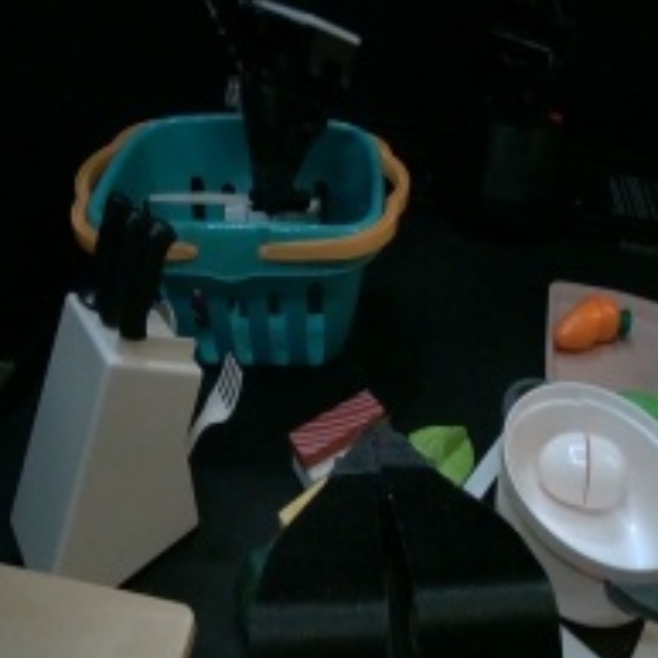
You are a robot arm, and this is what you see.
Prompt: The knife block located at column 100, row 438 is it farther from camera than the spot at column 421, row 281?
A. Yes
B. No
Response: B

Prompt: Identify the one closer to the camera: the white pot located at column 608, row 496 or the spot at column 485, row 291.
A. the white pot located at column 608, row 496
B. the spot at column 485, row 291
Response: A

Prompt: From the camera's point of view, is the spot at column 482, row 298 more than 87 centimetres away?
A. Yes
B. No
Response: B

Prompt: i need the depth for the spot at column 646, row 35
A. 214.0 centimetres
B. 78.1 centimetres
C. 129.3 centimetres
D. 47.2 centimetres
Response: B

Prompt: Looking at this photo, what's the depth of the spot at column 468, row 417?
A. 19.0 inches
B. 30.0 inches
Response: A

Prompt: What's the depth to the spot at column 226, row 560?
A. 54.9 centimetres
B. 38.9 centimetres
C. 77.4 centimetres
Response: B

